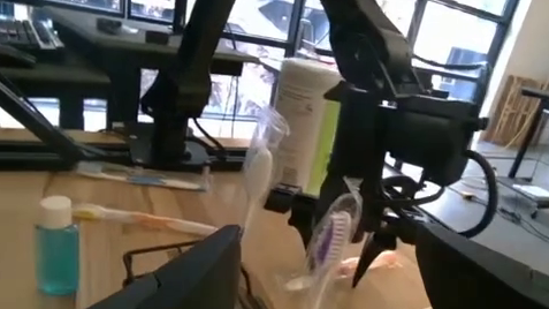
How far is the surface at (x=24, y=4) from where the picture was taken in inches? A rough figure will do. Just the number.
120

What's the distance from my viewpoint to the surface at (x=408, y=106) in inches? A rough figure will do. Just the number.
13

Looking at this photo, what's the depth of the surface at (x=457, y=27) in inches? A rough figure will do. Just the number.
169

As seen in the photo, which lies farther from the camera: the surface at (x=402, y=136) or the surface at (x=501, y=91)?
surface at (x=501, y=91)

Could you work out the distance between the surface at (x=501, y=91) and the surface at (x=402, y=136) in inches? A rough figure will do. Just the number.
202

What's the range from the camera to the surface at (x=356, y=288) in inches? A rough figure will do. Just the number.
16

